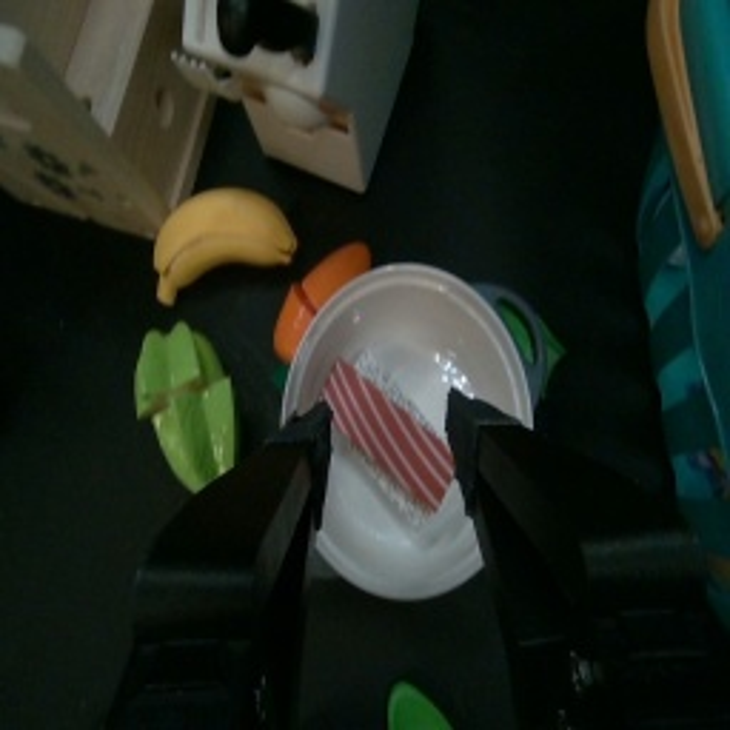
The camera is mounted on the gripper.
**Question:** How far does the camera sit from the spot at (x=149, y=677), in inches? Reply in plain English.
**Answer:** The depth of the spot at (x=149, y=677) is 2.7 in.

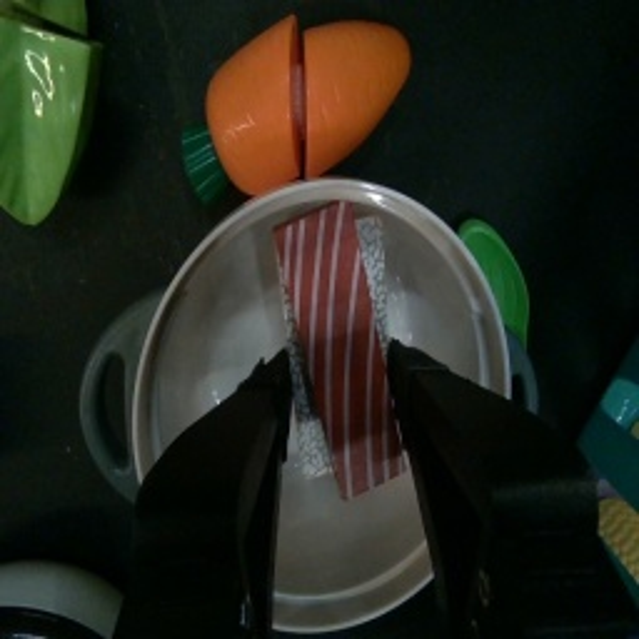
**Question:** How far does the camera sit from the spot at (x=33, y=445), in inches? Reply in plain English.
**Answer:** The depth of the spot at (x=33, y=445) is 6.3 in.

